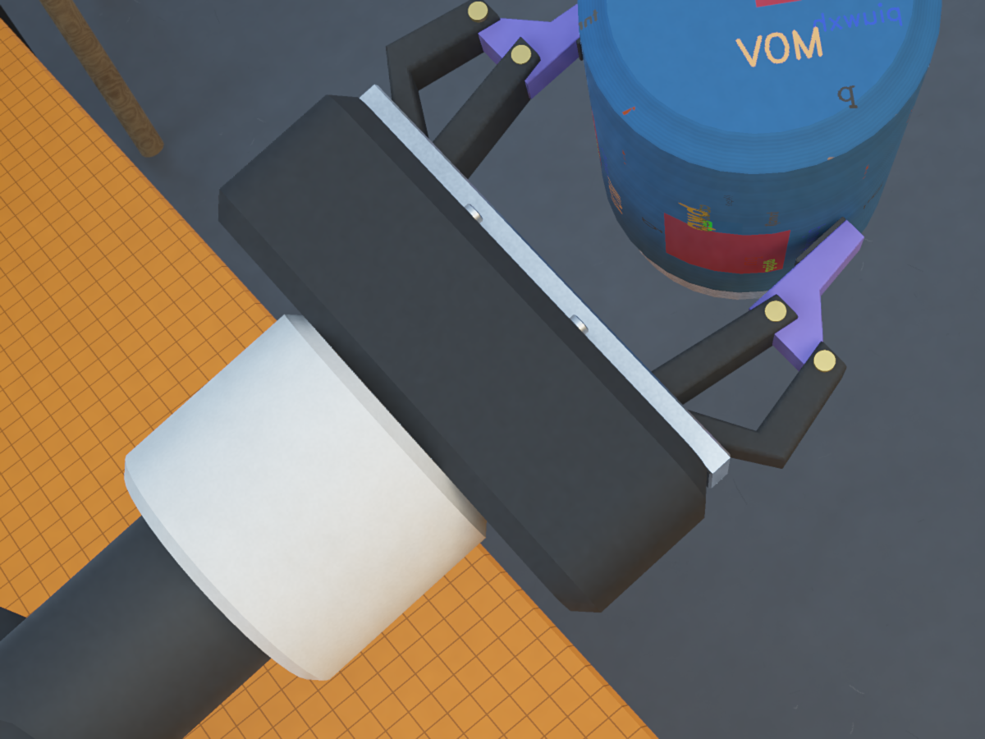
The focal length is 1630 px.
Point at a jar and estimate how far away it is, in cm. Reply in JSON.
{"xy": [749, 124], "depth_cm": 31.0}
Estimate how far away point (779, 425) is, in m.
0.348
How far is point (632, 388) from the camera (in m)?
0.338
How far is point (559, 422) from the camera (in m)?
0.334
